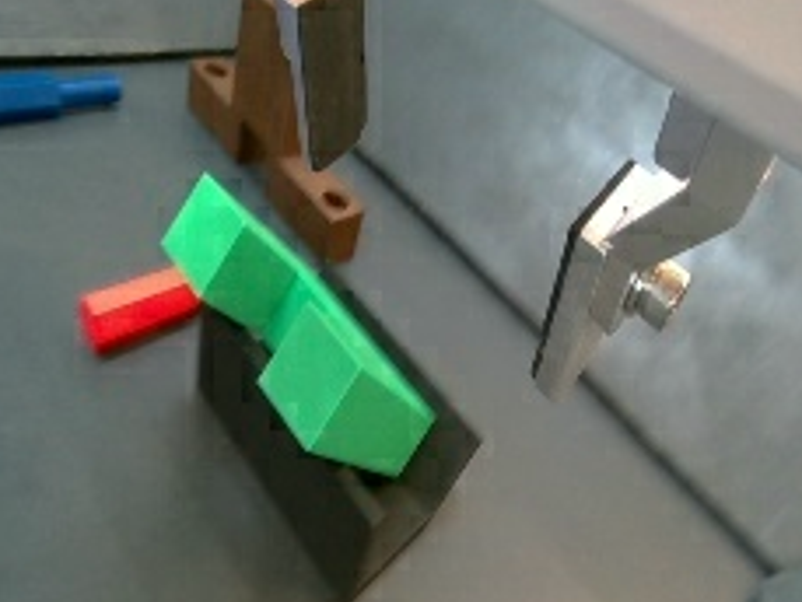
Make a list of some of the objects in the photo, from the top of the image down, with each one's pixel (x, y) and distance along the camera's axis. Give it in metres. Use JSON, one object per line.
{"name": "red plastic peg", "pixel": [134, 309], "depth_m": 0.279}
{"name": "green plastic block", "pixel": [337, 390], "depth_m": 0.192}

